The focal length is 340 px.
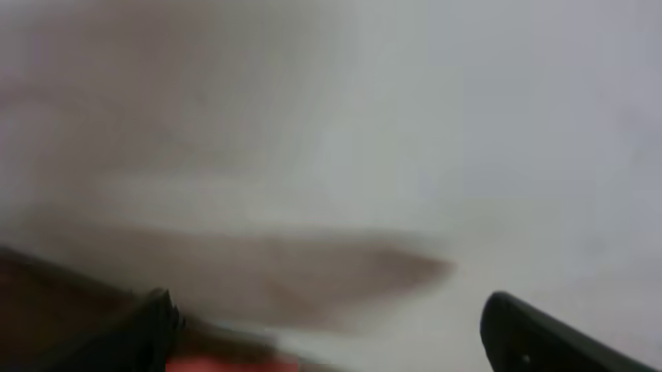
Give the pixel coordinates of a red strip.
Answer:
(233, 369)

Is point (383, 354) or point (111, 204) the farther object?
point (383, 354)

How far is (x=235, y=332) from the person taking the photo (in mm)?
188

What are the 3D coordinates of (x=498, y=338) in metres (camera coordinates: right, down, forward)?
(0.045, 0.041, 0.088)

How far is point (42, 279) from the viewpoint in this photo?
166 millimetres

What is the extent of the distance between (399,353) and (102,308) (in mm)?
154

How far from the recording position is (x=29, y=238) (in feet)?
0.53

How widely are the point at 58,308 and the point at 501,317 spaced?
194 mm

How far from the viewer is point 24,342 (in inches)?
5.89

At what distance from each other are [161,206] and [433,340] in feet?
0.45

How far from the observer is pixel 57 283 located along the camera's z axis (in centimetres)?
16.8

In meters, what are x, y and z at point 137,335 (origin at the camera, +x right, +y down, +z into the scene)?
(-0.044, 0.035, 0.077)

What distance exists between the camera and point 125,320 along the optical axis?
0.07 m

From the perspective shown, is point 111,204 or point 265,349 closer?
point 111,204

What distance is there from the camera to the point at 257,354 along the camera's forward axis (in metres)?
0.18

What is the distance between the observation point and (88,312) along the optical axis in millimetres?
166

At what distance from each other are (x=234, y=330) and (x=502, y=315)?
149mm

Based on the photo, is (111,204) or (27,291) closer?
(111,204)
